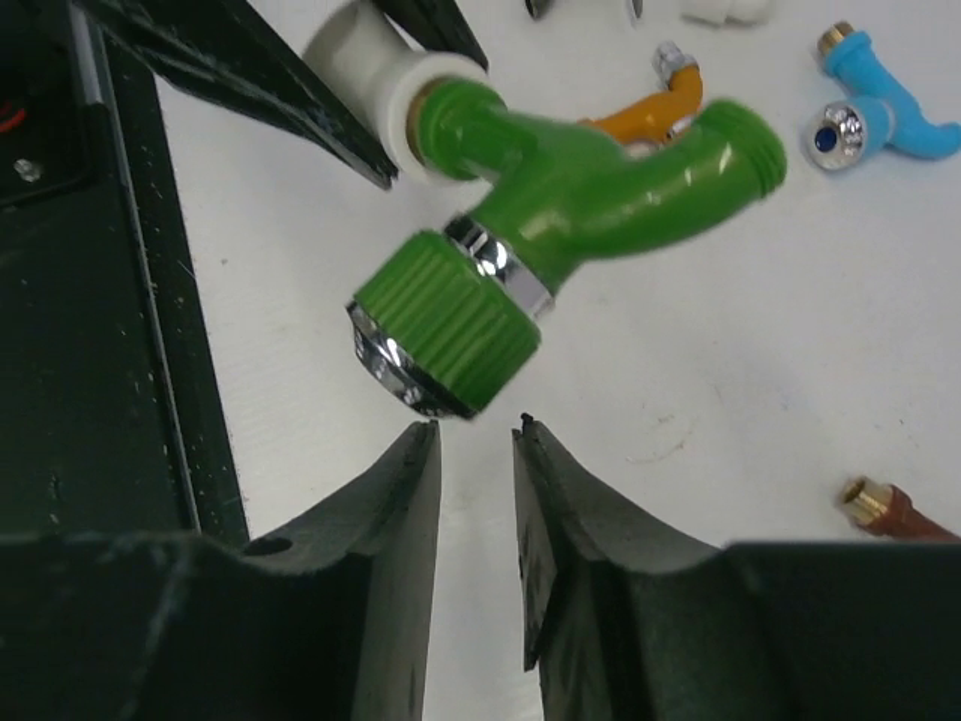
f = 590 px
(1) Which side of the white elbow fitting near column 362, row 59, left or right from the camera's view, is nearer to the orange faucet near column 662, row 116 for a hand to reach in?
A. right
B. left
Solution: A. right
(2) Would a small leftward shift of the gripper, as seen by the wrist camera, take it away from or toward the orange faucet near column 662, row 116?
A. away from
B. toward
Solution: A. away from
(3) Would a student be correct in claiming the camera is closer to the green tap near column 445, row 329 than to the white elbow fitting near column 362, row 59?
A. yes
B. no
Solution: A. yes
